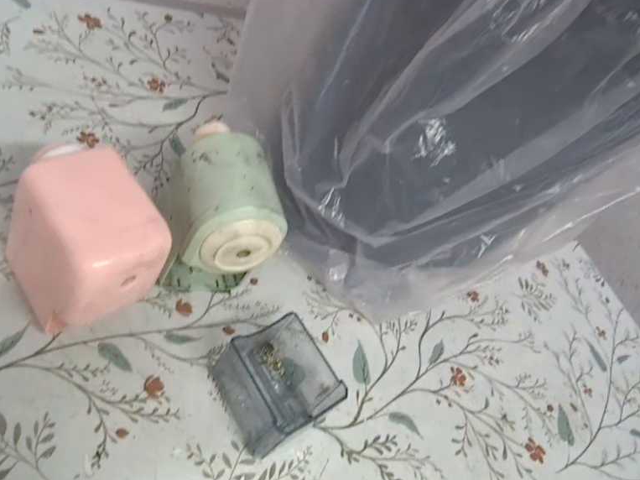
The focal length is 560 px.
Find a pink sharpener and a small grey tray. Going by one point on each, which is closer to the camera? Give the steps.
Pink sharpener: pixel (86, 241), depth ≈ 25.0 cm
Small grey tray: pixel (276, 381), depth ≈ 33.1 cm
Depths: 25.0 < 33.1
Answer: pink sharpener
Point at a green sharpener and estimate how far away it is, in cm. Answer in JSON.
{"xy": [226, 201], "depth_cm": 29.6}
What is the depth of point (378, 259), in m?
0.350
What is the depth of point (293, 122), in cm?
36.1
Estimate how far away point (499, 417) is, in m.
0.408
